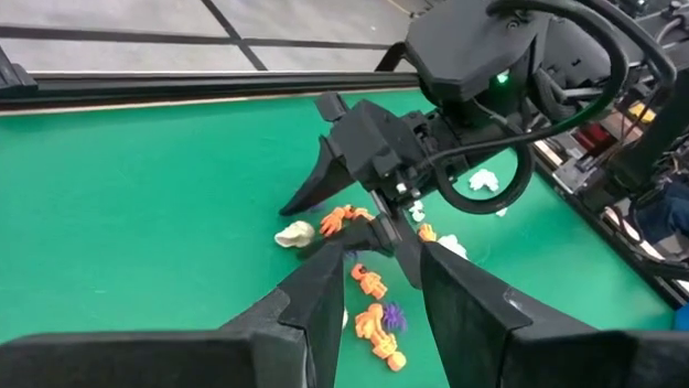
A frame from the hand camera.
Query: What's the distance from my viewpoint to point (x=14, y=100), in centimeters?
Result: 26.8 centimeters
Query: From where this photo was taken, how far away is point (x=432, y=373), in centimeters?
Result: 29.6 centimeters
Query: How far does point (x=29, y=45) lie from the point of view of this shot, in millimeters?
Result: 1192 millimeters
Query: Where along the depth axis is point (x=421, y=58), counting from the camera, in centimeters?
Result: 20.9 centimeters
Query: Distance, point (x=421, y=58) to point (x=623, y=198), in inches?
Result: 24.0 inches
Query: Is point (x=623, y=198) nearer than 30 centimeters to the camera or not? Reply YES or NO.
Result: NO
